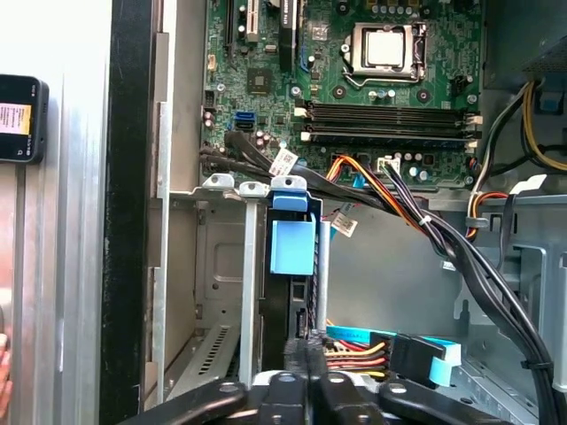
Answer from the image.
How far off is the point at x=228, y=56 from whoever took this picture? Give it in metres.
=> 0.308
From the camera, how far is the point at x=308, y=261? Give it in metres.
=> 0.171
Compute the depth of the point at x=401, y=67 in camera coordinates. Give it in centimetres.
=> 30.4
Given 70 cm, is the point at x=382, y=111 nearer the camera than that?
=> Yes.
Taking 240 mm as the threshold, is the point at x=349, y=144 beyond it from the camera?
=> Yes.
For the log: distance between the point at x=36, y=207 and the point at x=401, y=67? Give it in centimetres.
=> 35.9
